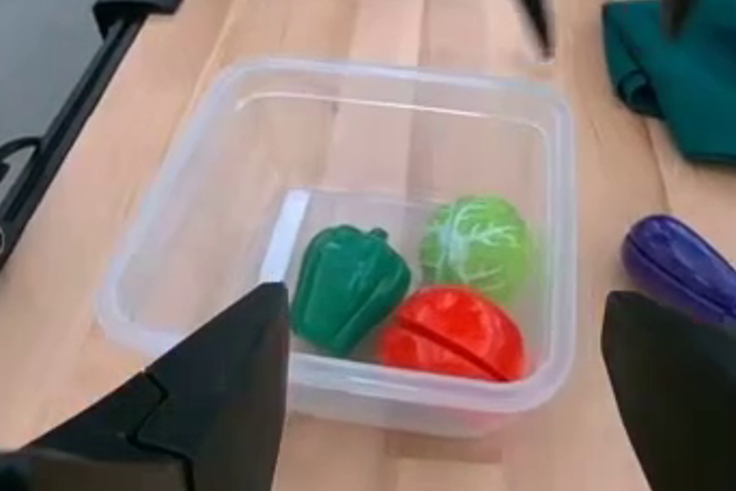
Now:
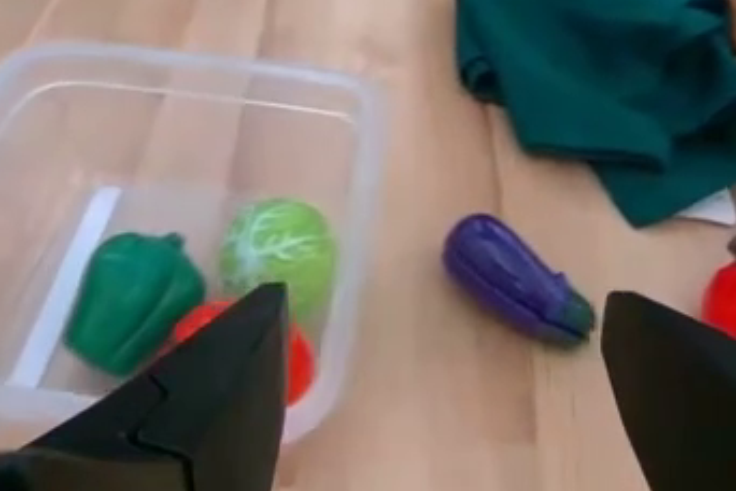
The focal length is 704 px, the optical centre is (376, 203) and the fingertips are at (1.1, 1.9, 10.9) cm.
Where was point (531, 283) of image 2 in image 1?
[716, 280]
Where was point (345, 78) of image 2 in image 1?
[530, 86]
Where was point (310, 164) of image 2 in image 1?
[486, 167]
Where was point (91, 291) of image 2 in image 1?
[311, 278]
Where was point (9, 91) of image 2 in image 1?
[226, 100]
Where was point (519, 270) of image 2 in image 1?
[702, 267]
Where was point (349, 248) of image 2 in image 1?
[542, 240]
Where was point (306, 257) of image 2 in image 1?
[510, 245]
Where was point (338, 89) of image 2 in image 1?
[524, 96]
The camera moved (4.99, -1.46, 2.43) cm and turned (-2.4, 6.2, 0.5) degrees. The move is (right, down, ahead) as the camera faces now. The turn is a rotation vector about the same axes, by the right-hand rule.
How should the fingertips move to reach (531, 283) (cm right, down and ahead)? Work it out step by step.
In image 1: (716, 280)
Lens distortion: small
Without the rotation = (716, 280) rotated by (2.4, -6.2, -0.5) degrees = (626, 245)
Parallax in x = 626 - 531 = 95 px
Pixels from centre = 626 - 376 = 250 px
Depth = (focal length × move right - pixels from centre × move ahead) / parallax = (704 × 4.99 - 250 × 2.43) / 95 = (3512.96 - 607.5) / 95 = 2905.46 / 95 = 30.6 cm
Right of the camera = (x - centre x) × depth / focal length = (531 - 376) × 30.6 / 704 = 6.7 cm
Down from the camera = (y - centre y) × depth / focal length = (283 - 203) × 30.6 / 704 = 3.5 cm
From the fingertips = (right, down, depth) - fingertips = (6.7, 3.5, 30.6) - (1.1, 1.9, 10.9) = (5.6, 1.6, 19.7) cm
Would the fingertips close on that exact spot? no
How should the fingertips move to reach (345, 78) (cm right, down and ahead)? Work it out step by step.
In image 1: (530, 86)
Lens distortion: small
Without the rotation = (530, 86) rotated by (2.4, -6.2, -0.5) degrees = (451, 57)
Parallax in x = 451 - 345 = 106 px
Pixels from centre = 451 - 376 = 75 px
Depth = (focal length × move right - pixels from centre × move ahead) / parallax = (704 × 4.99 - 75 × 2.43) / 106 = (3512.96 - 182.25) / 106 = 3330.71 / 106 = 31.4 cm
Right of the camera = (x - centre x) × depth / focal length = (345 - 376) × 31.4 / 704 = -1.4 cm
Down from the camera = (y - centre y) × depth / focal length = (78 - 203) × 31.4 / 704 = -5.6 cm
From the fingertips = (right, down, depth) - fingertips = (-1.4, -5.6, 31.4) - (1.1, 1.9, 10.9) = (-2.5, -7.5, 20.5) cm
Would the fingertips close on that exact spot? no
